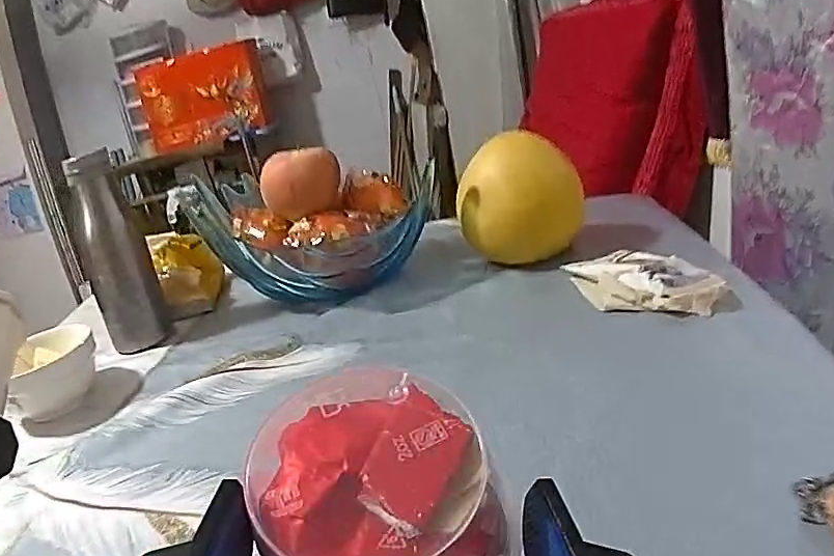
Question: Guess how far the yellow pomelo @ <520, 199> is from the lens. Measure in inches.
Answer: Approximately 22.9 in

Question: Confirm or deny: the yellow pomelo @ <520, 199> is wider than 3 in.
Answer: Yes

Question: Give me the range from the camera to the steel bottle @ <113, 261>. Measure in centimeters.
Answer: Approximately 59.9 cm

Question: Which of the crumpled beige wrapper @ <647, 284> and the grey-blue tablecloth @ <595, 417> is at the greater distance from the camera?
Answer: The crumpled beige wrapper

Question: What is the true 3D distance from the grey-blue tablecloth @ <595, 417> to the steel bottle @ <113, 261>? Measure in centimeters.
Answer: Approximately 47.7 cm

